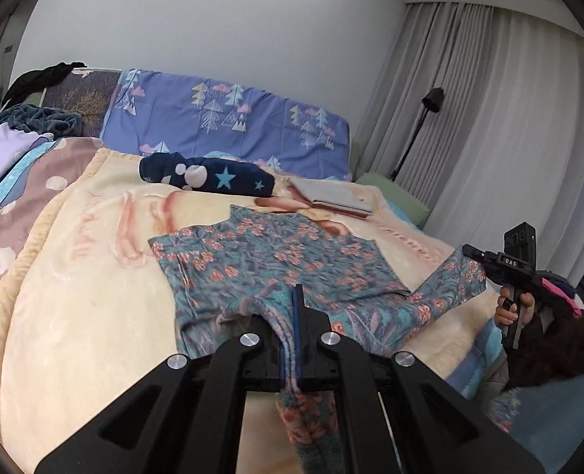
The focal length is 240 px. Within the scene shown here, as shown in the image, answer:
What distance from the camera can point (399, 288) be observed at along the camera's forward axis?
1.473 ft

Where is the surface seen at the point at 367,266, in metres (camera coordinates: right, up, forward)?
(0.162, -0.064, 0.492)

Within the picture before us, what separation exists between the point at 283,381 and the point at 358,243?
515 millimetres

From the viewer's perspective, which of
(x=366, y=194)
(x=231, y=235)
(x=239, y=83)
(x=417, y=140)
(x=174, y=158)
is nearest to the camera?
(x=231, y=235)

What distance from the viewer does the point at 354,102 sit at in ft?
5.513

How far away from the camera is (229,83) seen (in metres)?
1.093

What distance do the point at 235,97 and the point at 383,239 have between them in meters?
1.076

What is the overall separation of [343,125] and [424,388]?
1734mm

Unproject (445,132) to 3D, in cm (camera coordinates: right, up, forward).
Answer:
(98.0, 66.2, 118.1)

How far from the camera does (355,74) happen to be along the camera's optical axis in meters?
1.528

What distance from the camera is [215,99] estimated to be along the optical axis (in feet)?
3.528

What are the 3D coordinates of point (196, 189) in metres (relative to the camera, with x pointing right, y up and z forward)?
(-0.256, 0.126, 0.595)

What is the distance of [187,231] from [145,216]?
9.7 centimetres

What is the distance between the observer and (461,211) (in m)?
1.148

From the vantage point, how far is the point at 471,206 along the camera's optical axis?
1090 millimetres

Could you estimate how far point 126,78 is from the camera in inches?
31.47

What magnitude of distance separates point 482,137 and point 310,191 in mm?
1197

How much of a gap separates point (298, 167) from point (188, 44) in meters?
1.041

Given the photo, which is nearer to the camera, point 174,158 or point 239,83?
point 174,158

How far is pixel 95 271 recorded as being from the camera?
9.30 inches

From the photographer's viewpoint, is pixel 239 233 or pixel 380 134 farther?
pixel 380 134

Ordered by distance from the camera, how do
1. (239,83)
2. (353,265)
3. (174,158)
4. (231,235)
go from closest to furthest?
(231,235), (353,265), (174,158), (239,83)
